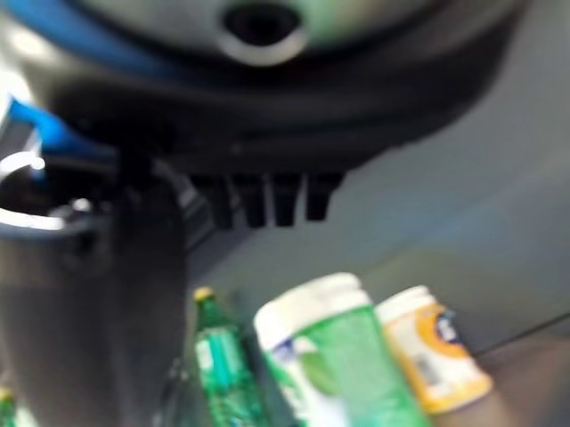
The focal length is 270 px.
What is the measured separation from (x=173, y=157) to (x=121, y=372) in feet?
0.171

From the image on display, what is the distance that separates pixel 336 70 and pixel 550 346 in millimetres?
275

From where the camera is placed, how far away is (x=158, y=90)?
0.154 ft

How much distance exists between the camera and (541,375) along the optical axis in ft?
0.608

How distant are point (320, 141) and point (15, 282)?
0.216 ft

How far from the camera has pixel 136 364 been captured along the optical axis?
0.066 metres

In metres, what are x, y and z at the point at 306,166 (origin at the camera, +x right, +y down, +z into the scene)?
(0.006, -0.014, 0.070)

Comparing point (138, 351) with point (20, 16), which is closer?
point (20, 16)

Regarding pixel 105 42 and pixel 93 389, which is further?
pixel 93 389

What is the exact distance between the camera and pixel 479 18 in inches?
1.87

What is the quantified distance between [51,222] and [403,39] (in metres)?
0.071

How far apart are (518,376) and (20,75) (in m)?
0.295

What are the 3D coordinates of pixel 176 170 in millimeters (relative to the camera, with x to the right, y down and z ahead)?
(-26, -13, 66)

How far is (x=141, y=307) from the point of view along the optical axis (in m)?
0.063

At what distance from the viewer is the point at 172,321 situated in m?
0.075

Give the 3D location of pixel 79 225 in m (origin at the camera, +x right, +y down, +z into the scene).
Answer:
(-0.038, 0.001, 0.050)

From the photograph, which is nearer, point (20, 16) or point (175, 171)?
point (20, 16)

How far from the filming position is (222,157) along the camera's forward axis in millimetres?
64

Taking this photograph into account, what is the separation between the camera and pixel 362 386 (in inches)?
3.68

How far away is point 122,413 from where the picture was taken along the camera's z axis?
0.066m

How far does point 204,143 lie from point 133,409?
6.9 cm
